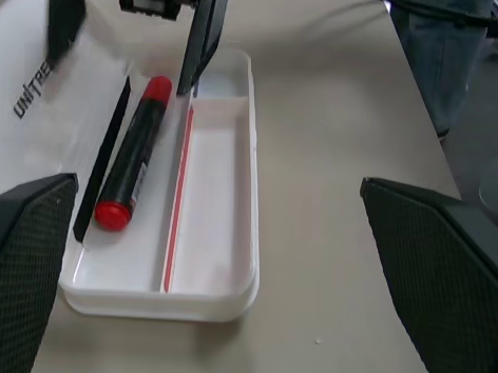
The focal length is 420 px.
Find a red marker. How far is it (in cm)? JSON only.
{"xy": [119, 196], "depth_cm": 20.7}
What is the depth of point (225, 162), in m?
0.23
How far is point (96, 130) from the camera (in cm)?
24.6
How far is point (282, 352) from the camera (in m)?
0.16
